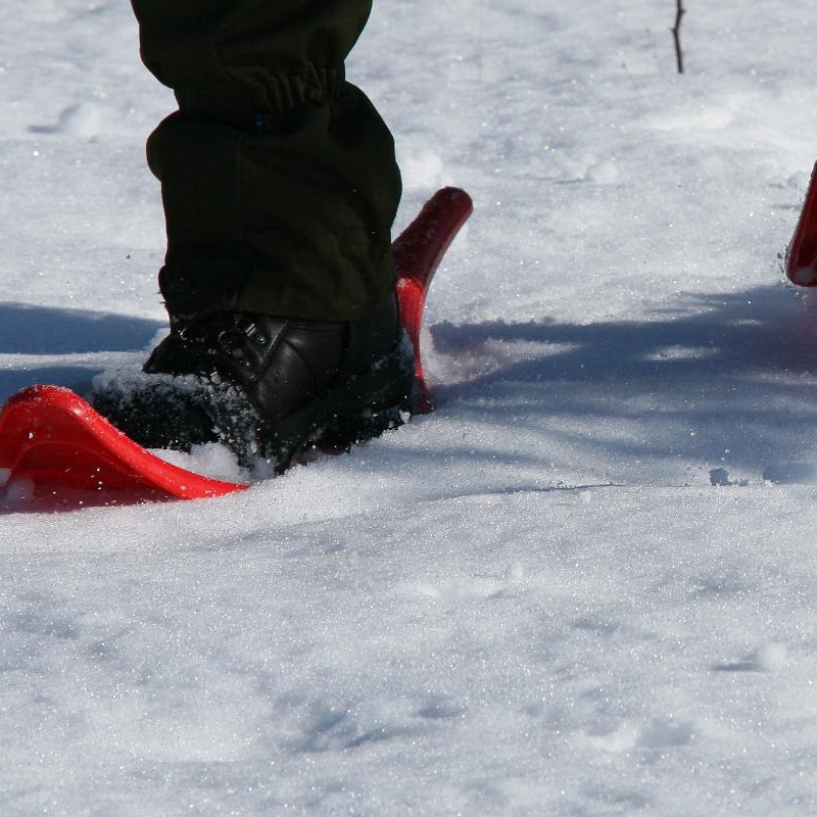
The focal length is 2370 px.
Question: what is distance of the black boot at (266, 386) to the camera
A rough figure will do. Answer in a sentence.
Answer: Its depth is about 2.0 m.

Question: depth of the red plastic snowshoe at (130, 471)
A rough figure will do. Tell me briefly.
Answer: 1.9 m from the camera.

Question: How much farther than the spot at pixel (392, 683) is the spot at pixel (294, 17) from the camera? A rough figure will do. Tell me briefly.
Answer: Close to 0.5 m.

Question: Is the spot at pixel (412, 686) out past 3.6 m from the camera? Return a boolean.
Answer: false

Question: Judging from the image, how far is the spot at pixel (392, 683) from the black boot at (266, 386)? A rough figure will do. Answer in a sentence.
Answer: My estimate is 0.6 m.

